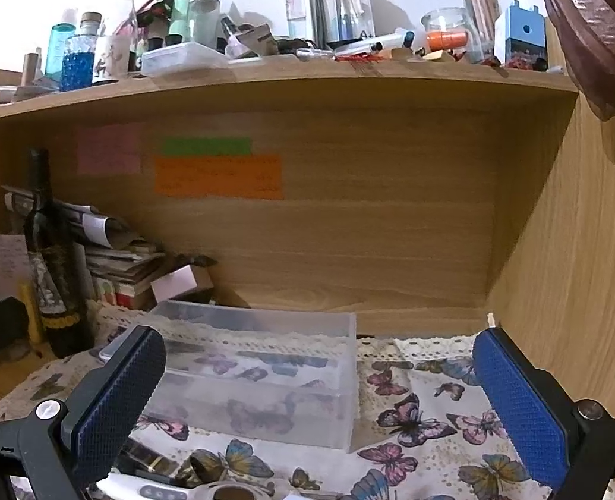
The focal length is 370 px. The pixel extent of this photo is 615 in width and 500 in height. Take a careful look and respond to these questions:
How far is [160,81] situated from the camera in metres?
0.29

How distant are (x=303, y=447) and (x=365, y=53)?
370 mm

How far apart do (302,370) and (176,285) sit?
0.22 meters

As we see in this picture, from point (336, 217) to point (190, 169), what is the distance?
0.780 feet

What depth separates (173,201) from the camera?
21.91 inches

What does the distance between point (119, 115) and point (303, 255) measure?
0.35 metres

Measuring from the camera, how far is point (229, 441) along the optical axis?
32.0 centimetres

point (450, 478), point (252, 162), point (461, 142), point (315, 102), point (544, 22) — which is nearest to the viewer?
point (450, 478)

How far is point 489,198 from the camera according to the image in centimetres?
49.1

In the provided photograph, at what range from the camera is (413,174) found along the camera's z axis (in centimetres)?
50.0

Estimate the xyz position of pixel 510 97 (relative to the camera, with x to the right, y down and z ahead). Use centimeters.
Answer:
(21.5, -15.9, 32.1)

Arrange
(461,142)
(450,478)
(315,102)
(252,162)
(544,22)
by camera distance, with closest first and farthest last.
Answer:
(450,478) → (544,22) → (315,102) → (461,142) → (252,162)

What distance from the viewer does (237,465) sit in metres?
0.29

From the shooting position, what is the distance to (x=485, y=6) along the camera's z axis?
358 mm

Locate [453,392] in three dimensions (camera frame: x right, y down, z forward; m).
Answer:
(0.169, 0.170, 0.385)

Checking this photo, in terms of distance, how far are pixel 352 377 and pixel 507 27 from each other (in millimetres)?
393

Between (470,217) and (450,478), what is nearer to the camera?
(450,478)

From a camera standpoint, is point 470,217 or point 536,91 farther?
point 470,217

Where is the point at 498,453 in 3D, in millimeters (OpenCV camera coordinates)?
(182, 201, 280)

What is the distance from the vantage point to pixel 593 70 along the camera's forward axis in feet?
0.45

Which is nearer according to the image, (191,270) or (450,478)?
(450,478)

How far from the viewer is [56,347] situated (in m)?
0.43

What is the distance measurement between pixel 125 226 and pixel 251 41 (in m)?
0.41
